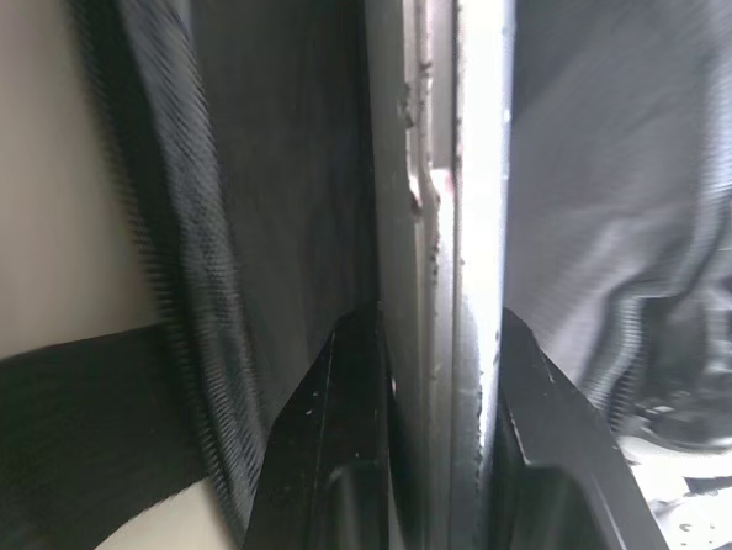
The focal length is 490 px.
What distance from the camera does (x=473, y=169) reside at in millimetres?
54

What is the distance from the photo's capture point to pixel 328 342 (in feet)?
0.243

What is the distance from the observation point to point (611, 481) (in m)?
0.055

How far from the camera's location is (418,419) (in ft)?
0.200

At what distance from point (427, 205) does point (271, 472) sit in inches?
1.45

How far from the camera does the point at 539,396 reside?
0.064m

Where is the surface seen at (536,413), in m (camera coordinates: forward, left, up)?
(0.061, -0.022, -0.018)

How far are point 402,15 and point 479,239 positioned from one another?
0.027 metres

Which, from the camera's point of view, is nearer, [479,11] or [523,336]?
[479,11]

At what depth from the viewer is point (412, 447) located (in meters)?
0.064

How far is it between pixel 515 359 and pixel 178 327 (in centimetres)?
6.0

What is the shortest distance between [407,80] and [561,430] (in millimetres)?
46

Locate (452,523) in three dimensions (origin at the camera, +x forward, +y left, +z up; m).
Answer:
(0.061, -0.011, -0.032)

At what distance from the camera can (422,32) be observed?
2.06 inches

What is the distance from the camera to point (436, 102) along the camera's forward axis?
5.3 cm

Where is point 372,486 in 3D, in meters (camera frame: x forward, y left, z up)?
(0.057, -0.001, -0.025)

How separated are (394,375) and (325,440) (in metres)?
0.013

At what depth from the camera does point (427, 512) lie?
6.3 cm
